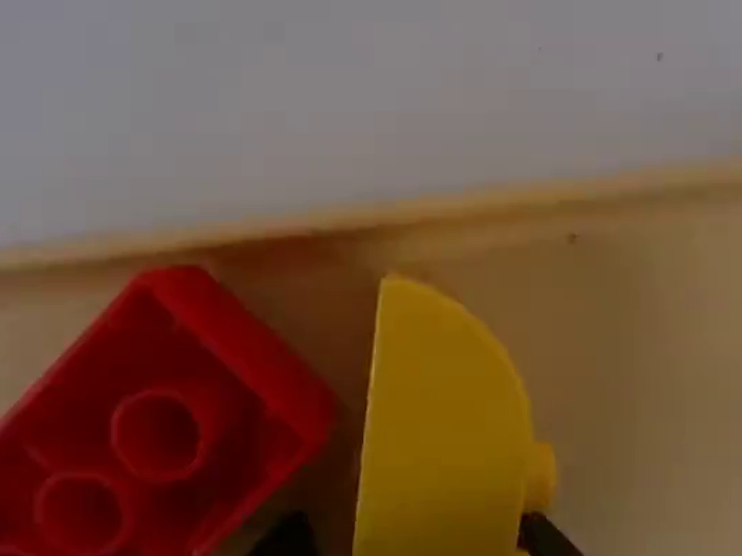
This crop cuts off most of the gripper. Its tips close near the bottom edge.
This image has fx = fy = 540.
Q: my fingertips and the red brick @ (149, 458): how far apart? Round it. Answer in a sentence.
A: Measured at the fingertips, my distance to the red brick @ (149, 458) is 2 in.
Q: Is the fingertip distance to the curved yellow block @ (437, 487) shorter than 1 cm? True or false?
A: False.
